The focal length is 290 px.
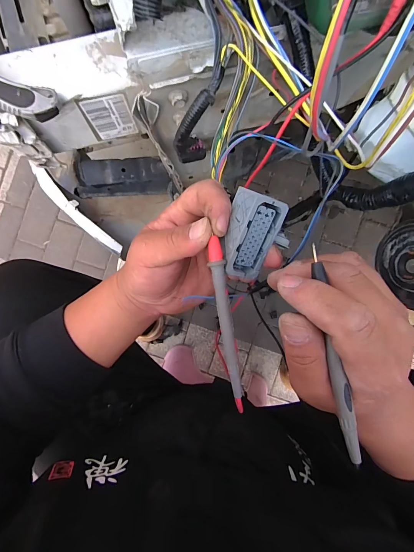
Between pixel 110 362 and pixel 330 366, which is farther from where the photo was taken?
pixel 110 362

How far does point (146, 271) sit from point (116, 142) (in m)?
0.533

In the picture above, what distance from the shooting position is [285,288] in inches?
7.24

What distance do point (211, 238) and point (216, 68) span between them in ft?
0.525

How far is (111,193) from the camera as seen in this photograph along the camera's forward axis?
1.854 ft

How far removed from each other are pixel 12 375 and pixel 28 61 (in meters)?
0.328

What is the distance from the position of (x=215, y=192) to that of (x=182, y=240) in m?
0.046

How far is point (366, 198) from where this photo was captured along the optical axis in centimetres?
29.6

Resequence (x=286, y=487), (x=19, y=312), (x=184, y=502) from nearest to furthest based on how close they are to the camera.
(x=184, y=502)
(x=286, y=487)
(x=19, y=312)

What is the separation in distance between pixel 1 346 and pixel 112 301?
0.132m

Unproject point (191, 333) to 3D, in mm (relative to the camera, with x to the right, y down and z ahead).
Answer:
(-49, 179, 902)

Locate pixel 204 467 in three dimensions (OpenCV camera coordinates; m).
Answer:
(-0.003, 0.191, 0.291)

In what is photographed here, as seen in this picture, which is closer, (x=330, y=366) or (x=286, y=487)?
(x=330, y=366)

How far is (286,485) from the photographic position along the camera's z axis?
32.1cm

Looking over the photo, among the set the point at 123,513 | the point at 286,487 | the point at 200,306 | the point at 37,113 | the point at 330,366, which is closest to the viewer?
the point at 330,366

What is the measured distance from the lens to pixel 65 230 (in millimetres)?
914

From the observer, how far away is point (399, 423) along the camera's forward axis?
0.238 m

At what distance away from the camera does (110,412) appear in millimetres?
415

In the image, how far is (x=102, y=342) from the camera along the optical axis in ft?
0.974

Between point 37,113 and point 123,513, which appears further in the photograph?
point 37,113

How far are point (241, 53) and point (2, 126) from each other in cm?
25.2

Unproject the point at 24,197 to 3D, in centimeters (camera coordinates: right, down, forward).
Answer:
(-57.3, -24.7, 91.5)

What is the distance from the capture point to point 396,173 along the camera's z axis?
280 millimetres
